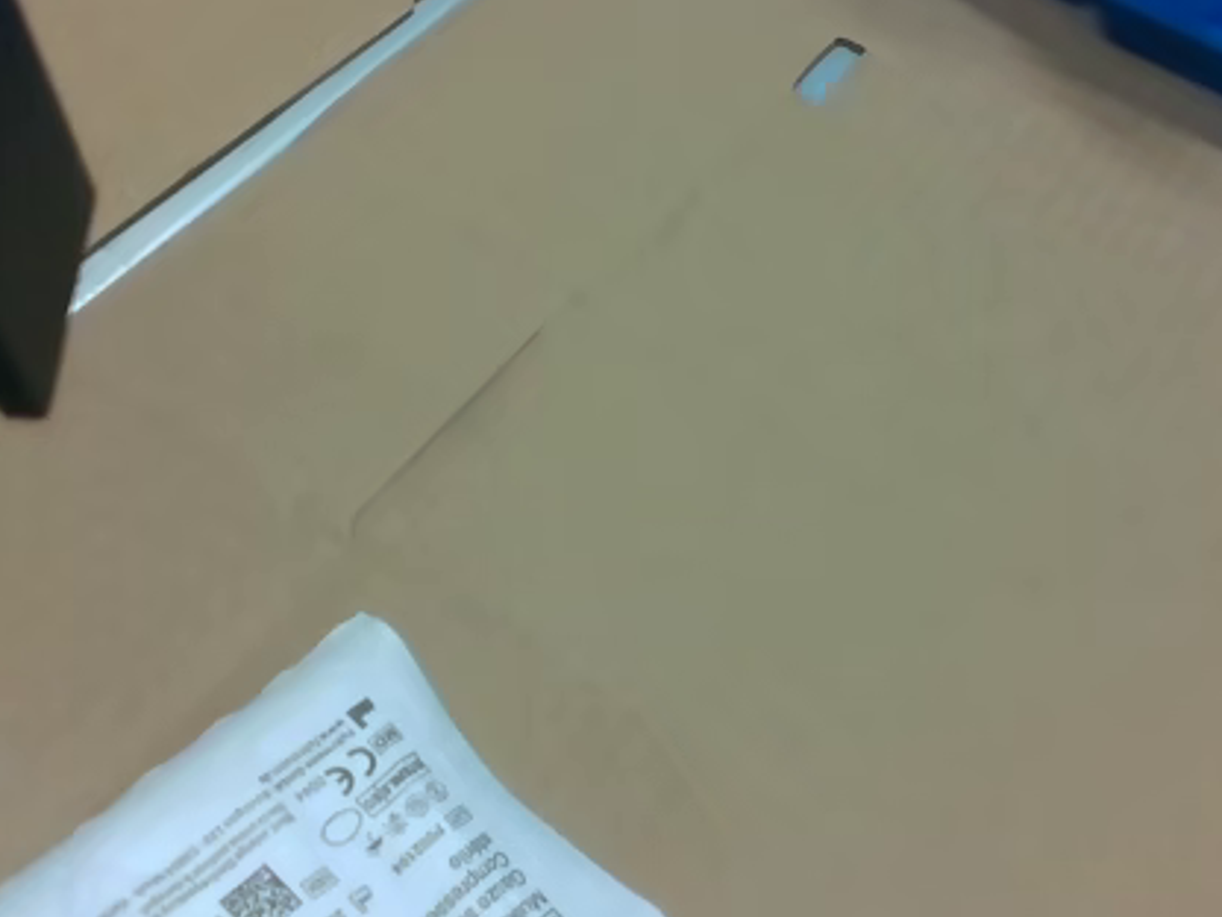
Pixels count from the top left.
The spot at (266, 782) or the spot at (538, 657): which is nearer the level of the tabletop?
It's the spot at (538, 657).
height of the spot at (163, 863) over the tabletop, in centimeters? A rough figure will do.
Its height is 3 cm.
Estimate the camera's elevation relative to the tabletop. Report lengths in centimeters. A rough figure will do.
It's 28 cm up.
